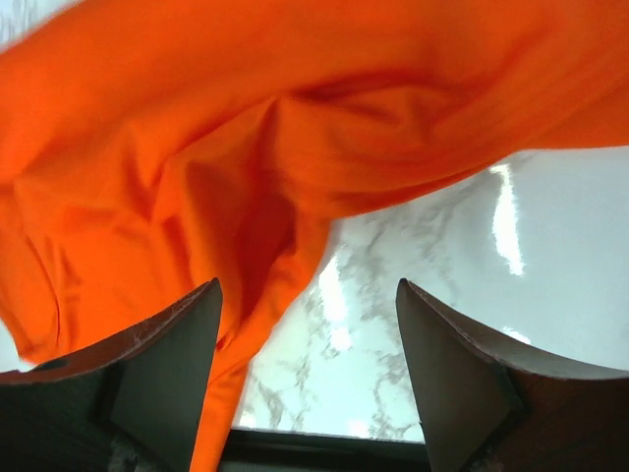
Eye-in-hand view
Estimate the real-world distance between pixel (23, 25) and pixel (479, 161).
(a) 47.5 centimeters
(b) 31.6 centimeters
(b) 31.6 centimeters
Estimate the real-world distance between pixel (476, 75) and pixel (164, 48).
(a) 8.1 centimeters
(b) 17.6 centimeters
(b) 17.6 centimeters
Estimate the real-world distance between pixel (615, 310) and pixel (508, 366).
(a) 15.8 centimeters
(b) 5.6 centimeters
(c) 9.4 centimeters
(a) 15.8 centimeters
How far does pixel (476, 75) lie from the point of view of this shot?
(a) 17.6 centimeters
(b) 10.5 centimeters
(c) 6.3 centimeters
(a) 17.6 centimeters
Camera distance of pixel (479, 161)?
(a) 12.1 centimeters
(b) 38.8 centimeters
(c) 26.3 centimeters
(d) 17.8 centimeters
(d) 17.8 centimeters
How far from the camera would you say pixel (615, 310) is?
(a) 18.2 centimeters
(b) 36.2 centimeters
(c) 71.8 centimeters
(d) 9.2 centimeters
(a) 18.2 centimeters
